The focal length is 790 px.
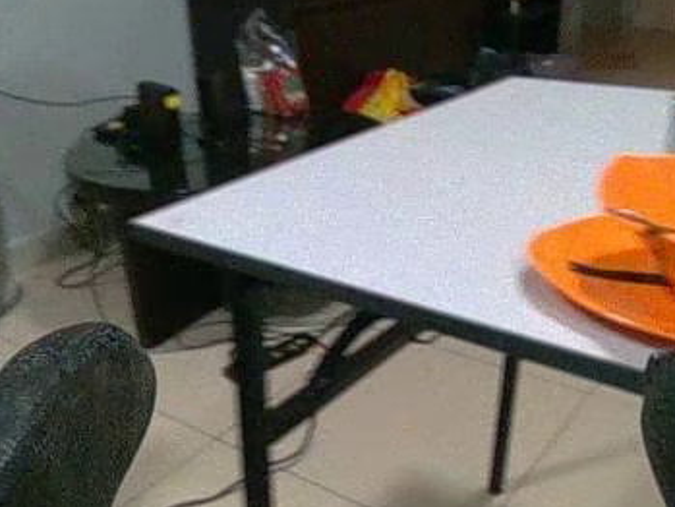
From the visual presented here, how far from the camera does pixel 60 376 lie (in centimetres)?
7.8

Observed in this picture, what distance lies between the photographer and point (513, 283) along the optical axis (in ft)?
1.55

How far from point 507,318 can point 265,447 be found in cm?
35.1

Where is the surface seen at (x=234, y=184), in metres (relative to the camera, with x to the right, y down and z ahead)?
(-0.087, -0.058, 0.680)

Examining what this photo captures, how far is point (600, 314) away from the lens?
413 millimetres

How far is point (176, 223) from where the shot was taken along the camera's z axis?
0.59m

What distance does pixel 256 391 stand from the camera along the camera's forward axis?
67.7 cm

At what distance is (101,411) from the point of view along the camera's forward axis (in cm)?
8.3

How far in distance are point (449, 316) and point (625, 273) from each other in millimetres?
113

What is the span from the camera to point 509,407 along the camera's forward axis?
1.13 m

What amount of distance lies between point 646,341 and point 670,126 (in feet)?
0.85

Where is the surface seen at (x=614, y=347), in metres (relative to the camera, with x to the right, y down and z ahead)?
(0.140, 0.048, 0.399)

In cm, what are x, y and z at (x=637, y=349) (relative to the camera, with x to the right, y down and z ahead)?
(15.1, 4.8, 39.6)

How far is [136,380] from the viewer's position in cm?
10.0

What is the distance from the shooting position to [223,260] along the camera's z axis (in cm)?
55.5
